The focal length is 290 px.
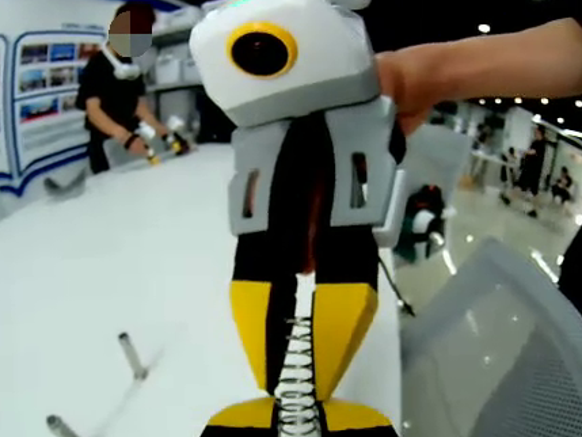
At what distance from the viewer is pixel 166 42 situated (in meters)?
2.399

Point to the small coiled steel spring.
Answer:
[297,379]

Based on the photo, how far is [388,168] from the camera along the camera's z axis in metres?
0.110

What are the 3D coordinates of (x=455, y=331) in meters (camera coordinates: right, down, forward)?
(0.173, 0.112, 0.248)

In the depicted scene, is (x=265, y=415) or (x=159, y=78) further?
(x=159, y=78)

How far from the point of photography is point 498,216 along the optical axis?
123.74 inches

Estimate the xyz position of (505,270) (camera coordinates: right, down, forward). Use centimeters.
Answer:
(20.7, 4.1, 21.8)

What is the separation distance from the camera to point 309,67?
10.6 cm

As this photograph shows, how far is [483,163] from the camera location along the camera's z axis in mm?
4490

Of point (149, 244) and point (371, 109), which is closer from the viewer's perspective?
point (371, 109)

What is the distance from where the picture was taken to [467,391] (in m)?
0.188

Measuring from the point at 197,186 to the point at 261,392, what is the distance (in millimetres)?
725

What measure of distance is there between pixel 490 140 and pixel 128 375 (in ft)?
20.061

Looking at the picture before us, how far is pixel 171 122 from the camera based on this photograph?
1342 mm

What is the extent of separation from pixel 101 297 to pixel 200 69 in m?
0.369

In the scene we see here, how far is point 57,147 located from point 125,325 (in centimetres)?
231.7

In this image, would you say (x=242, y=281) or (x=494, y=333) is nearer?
(x=242, y=281)

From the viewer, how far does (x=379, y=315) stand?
34.4 cm
